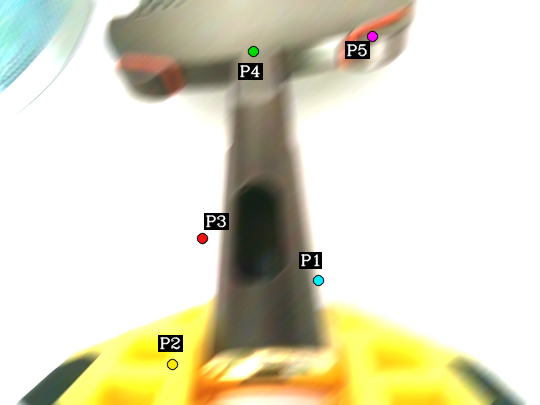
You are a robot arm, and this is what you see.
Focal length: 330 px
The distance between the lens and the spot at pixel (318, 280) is 5.9 inches.
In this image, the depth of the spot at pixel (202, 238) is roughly 6.7 inches.
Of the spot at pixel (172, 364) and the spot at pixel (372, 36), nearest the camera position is the spot at pixel (172, 364).
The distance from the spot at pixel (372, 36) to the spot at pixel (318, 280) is 4.0 inches.
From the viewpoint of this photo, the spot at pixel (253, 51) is 5.2 inches away.
